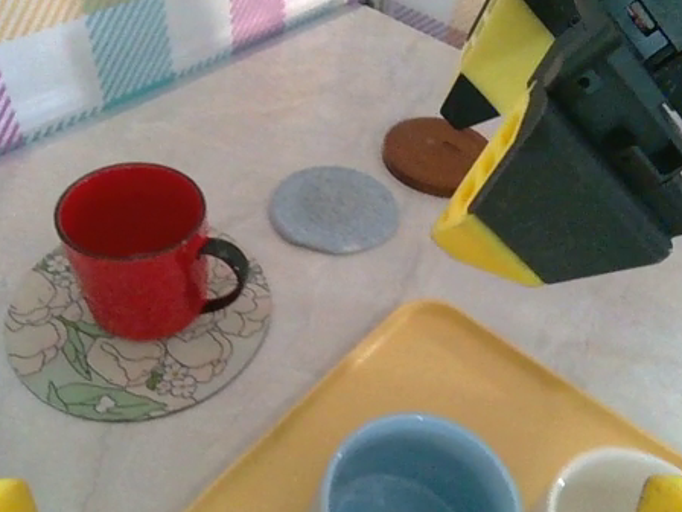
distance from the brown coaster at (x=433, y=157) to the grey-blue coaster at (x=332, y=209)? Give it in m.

0.12 m

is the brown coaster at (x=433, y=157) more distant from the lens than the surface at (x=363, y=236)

yep

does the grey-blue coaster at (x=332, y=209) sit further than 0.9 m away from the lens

nope

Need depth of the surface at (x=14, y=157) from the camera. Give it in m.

0.52 m

